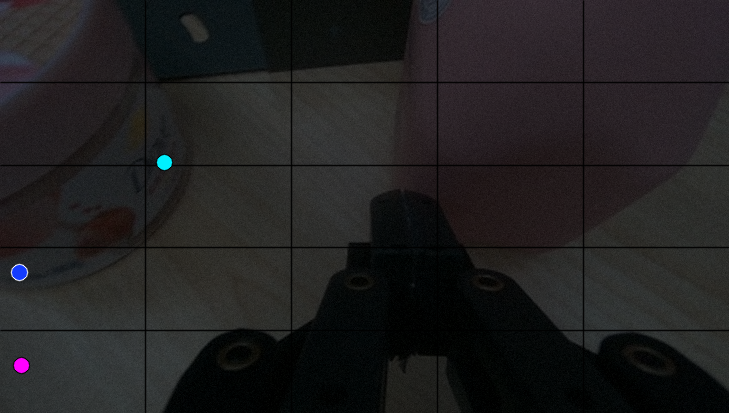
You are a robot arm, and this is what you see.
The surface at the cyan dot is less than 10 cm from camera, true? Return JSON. {"value": false}
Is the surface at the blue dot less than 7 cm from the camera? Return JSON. {"value": false}
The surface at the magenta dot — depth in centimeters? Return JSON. {"value_cm": 11.7}
